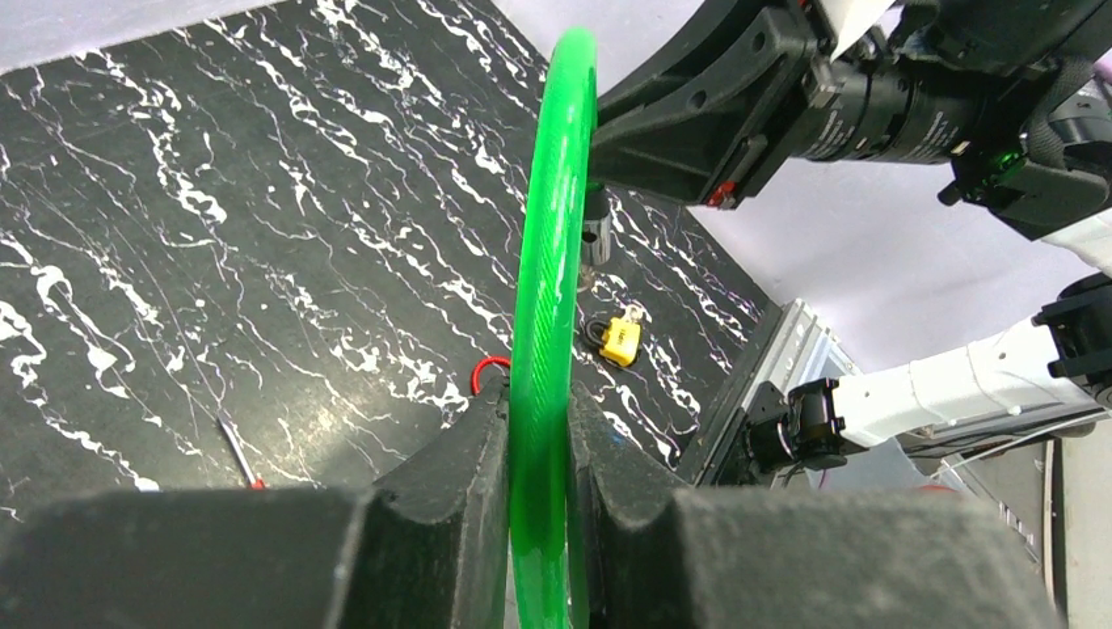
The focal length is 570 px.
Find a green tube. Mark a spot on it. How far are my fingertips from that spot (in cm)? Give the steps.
Where the fingertips would meet: pixel (536, 387), depth ≈ 14.9 cm
Green tube: pixel (546, 275), depth ≈ 11.5 cm
Ahead = object depth - fingertip depth = 11.5 - 14.9 = -3.4 cm
Right of the fingertips ≈ 0.2 cm
Down from the fingertips ≈ -2.7 cm
Straight-line distance = √(ahead² + right² + down²) = √((-3.4)² + 0.2² + (-2.7)²) = 4.3 cm
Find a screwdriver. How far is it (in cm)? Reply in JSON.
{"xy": [222, 419], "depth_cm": 44.6}
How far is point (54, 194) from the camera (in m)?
0.454
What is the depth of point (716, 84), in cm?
23.8
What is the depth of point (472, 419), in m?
0.109
